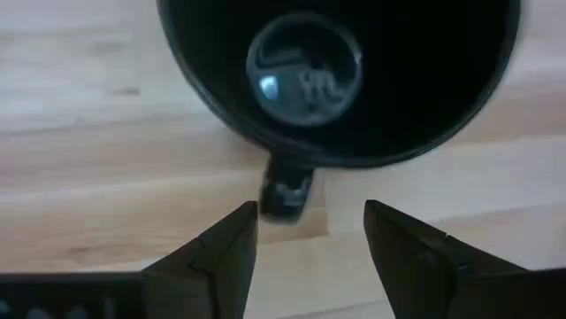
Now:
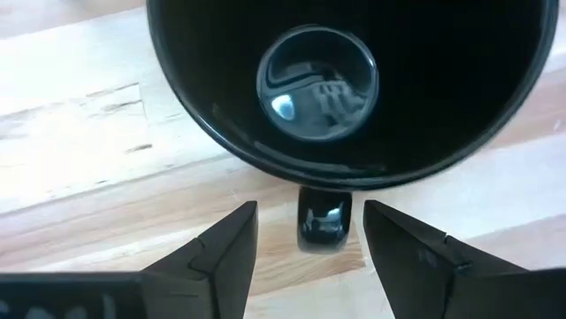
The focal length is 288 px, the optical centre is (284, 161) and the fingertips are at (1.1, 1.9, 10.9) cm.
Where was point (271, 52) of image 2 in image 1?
[263, 33]
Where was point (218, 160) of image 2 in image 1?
[197, 119]
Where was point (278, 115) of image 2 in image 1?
[262, 94]
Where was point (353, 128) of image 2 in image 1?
[331, 117]
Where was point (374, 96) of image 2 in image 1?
[355, 92]
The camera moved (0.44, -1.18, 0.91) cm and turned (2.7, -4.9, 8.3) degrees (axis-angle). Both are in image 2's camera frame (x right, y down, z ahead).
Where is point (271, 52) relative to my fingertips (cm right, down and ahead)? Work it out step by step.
Same point in image 1: (263, 33)
Lens distortion: too large to triangulate
Depth by eye ~ 15.1 cm
Right of the camera = (x - centre x) * depth / focal length = (271 - 284) * 15.1 / 288 = -0.7 cm
Down from the camera = (y - centre y) * depth / focal length = (52 - 161) * 15.1 / 288 = -5.7 cm
Offset = (right, down, depth) - fingertips = (-0.7, -5.7, 15.1) - (1.1, 1.9, 10.9) = (-1.8, -7.6, 4.2) cm
If I closed now, would that point be between the fingertips? no
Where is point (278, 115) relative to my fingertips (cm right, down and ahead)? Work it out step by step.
Same point in image 1: (262, 94)
Lens distortion: small
Without the rotation = (262, 94) rotated by (-2.7, 4.9, -8.3) degrees = (278, 110)
Disparity in y = 110 - 115 = -5 px, too small to triangulate
Depth by eye ~ 15.1 cm
Right of the camera = (x - centre x) * depth / focal length = (278 - 284) * 15.1 / 288 = -0.3 cm
Down from the camera = (y - centre y) * depth / focal length = (115 - 161) * 15.1 / 288 = -2.4 cm
Offset = (right, down, depth) - fingertips = (-0.3, -2.4, 15.1) - (1.1, 1.9, 10.9) = (-1.4, -4.3, 4.2) cm
If I closed now, would that point be between the fingertips? no
